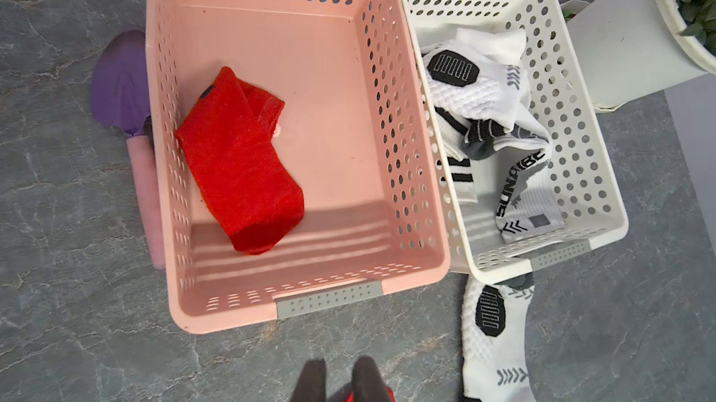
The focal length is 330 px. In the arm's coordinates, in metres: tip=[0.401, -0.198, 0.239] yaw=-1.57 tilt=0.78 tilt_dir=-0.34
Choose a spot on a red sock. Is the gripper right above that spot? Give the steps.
Red sock: at (251, 193)
Where the gripper would land: (266, 324)
Error right in the picture ≈ -0.011 m
Error up in the picture ≈ 0.096 m
Picture right, in the arm's axes = (cos(yaw), sin(yaw)) = (cos(-1.57), sin(-1.57)) = (0.001, -1.000)
Picture up, in the arm's axes = (-sin(yaw), cos(yaw)) = (1.000, 0.001)
Move = error right * picture right + error up * picture up = -0.011 * (0.001, -1.000) + 0.096 * (1.000, 0.001) = (0.096, 0.011) m
Target = tip + move = (0.401, -0.198) + (0.096, 0.011) = (0.497, -0.187) m
Length of the move = sqrt(0.096^2 + 0.011^2) = 0.097 m
Lined up (within 0.02 m)? 0.097 >= 0.02, so no
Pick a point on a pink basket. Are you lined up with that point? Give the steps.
Pink basket: at (277, 2)
Where the gripper would land: (266, 324)
Error right in the picture ≈ 0.004 m
Error up in the picture ≈ 0.291 m
Picture right, in the arm's axes = (cos(yaw), sin(yaw)) = (cos(-1.57), sin(-1.57)) = (0.001, -1.000)
Picture up, in the arm's axes = (-sin(yaw), cos(yaw)) = (1.000, 0.001)
Move = error right * picture right + error up * picture up = 0.004 * (0.001, -1.000) + 0.291 * (1.000, 0.001) = (0.291, -0.004) m
Target = tip + move = (0.401, -0.198) + (0.291, -0.004) = (0.692, -0.202) m
Length of the move = sqrt(0.291^2 + (-0.004)^2) = 0.291 m
Lined up (within 0.02 m)? 0.291 >= 0.02, so no
